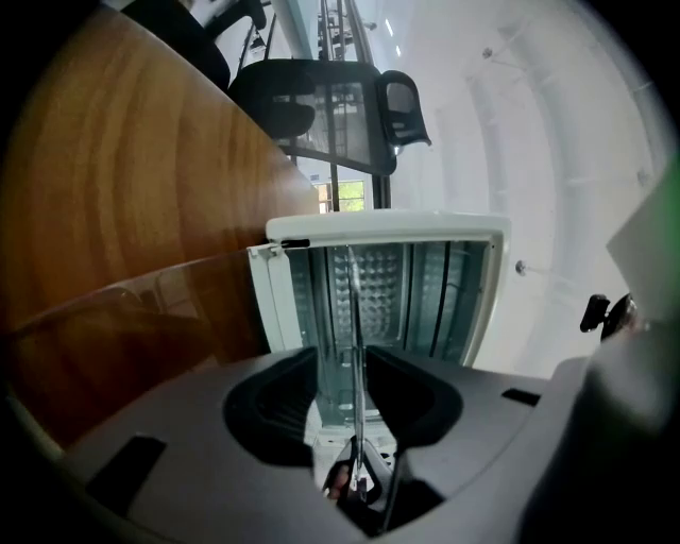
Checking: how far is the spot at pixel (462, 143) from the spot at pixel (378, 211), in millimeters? 4355 millimeters
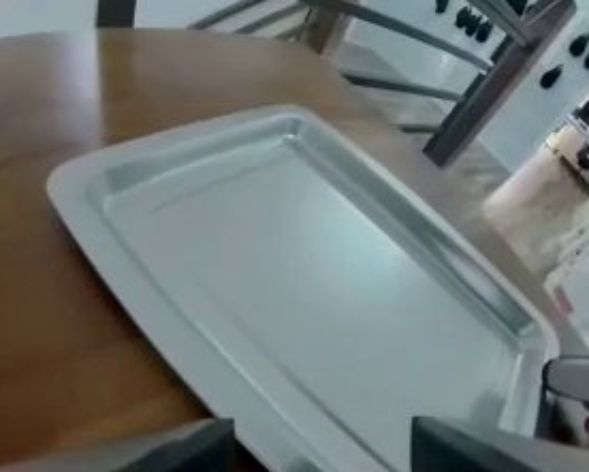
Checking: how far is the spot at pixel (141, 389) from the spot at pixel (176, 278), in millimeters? 56 millimeters
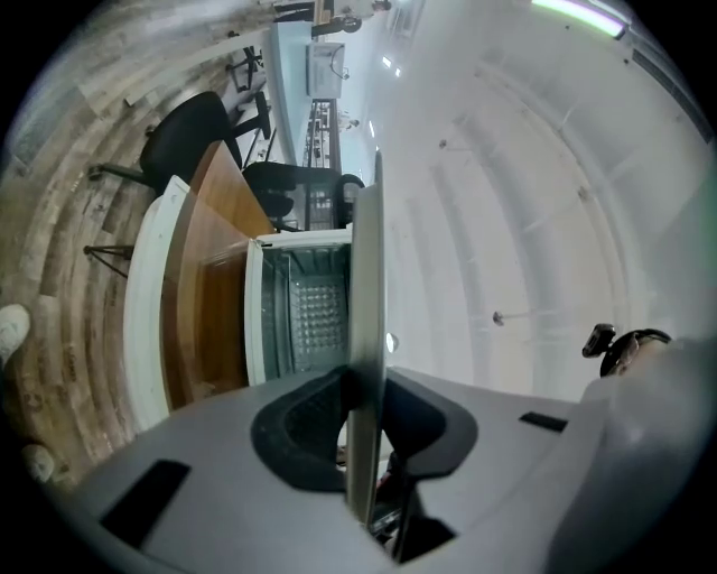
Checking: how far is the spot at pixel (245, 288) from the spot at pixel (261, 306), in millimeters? 48 millimeters
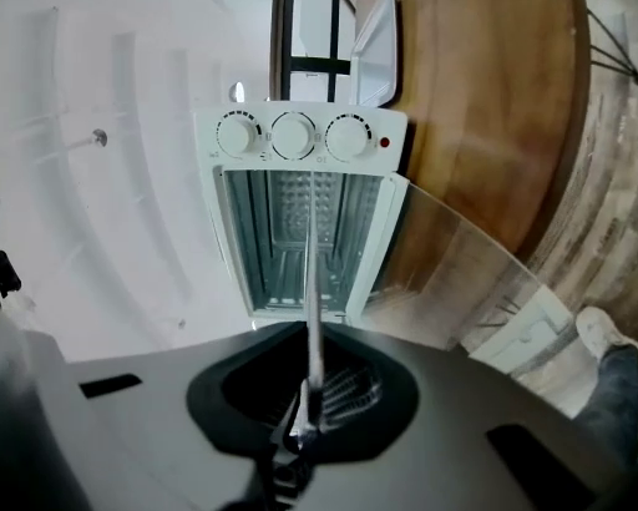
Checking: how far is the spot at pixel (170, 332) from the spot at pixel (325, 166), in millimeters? 4452 millimeters
